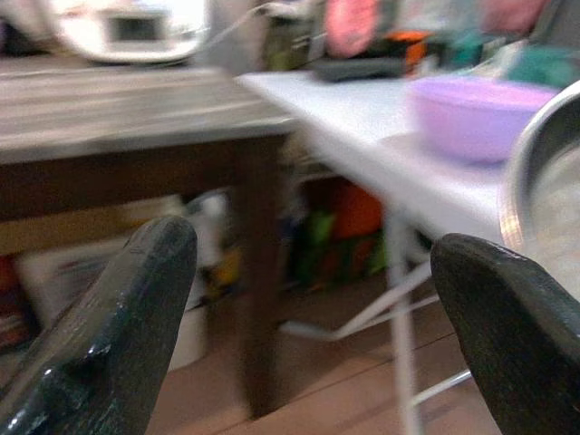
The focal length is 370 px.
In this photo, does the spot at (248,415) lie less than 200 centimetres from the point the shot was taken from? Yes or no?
Yes
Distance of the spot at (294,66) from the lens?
About 85.5 centimetres.
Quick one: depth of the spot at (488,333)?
Estimated at 7.6 centimetres.
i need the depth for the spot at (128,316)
About 6.1 centimetres from the camera.
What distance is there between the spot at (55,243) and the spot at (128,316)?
That's roughly 98.1 centimetres.
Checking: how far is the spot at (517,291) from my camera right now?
The depth is 6.8 centimetres.
